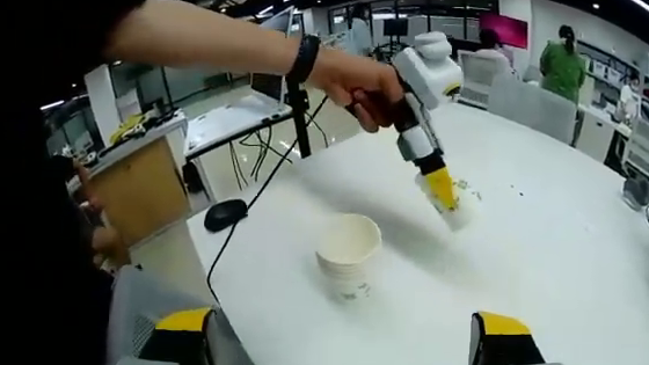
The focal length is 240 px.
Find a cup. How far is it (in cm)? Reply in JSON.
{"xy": [352, 238], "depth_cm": 26.9}
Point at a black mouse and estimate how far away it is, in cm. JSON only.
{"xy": [228, 212], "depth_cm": 45.6}
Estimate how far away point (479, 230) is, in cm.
39.0
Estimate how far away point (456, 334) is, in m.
0.25
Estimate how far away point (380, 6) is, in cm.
416.2
